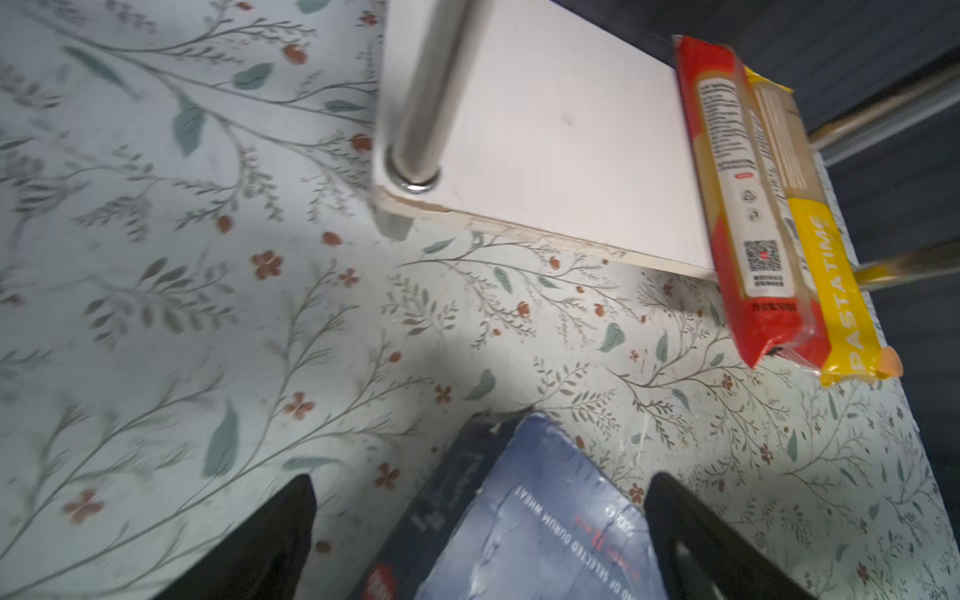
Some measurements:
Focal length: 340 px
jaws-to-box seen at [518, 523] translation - 0.7 in to the right, 2.6 in down, 1.3 in forward
